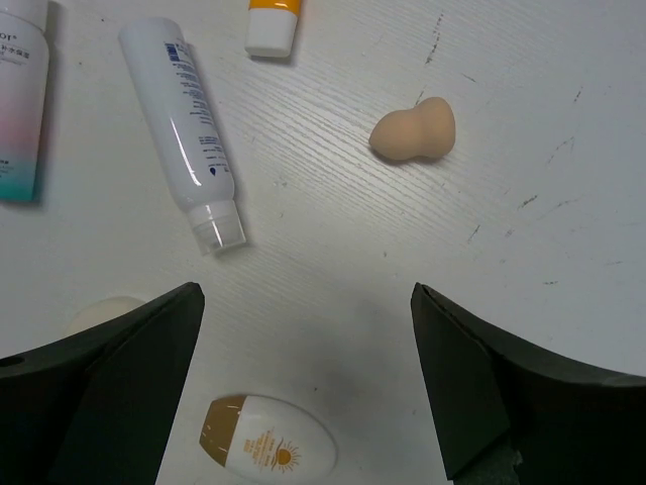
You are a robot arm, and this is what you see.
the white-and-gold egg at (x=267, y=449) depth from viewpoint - 28.1 cm
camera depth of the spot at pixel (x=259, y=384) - 30.4 cm
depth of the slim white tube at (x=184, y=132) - 25.9 cm
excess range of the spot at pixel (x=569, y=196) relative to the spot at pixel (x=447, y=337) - 16.7 cm
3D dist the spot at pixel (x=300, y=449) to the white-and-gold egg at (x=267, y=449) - 2.3 cm
